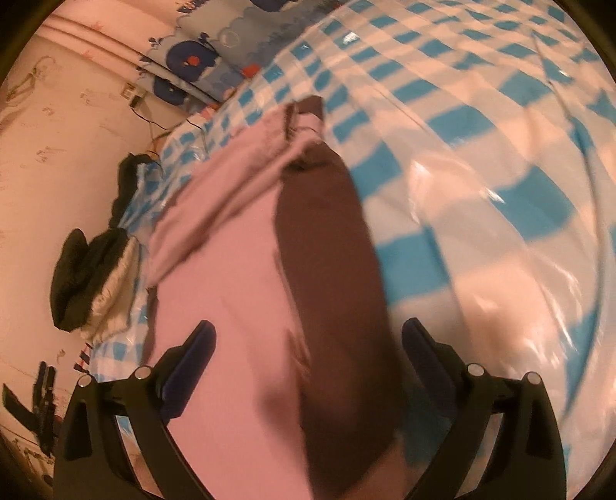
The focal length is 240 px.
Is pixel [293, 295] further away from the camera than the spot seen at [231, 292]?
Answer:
nope
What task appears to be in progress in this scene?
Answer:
Folding or arranging fabric items
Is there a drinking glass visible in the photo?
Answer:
No, there is no drinking glass visible in the photo.
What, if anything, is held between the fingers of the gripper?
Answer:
The gripper does not appear to be holding anything between its fingers.
